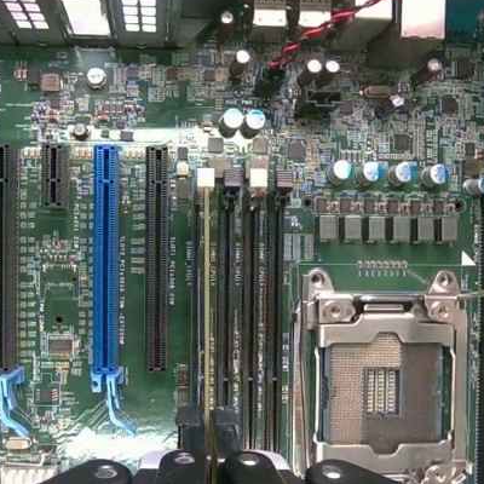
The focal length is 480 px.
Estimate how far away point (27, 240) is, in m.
0.20
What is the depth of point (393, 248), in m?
0.20
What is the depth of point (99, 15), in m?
0.17
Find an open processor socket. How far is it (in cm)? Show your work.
Position in the image: (382, 389)
Opposite edges: (315, 383), (465, 383)
Size in the image = 465 - 315 = 150 px
Real size ≈ 6.7 cm
Depth = focal length * real size / size in the image = 480 * 6.7 / 150 = 21.4 cm
